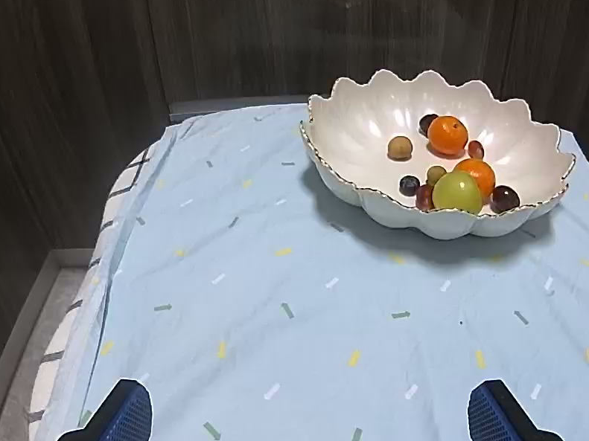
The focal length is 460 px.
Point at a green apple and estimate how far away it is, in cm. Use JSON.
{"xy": [457, 191], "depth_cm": 39.6}
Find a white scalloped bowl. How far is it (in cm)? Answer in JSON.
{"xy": [350, 127], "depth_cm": 51.1}
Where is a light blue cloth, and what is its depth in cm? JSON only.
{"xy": [284, 326], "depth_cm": 34.8}
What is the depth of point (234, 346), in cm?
33.3
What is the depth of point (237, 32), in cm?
65.5
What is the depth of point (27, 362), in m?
0.859
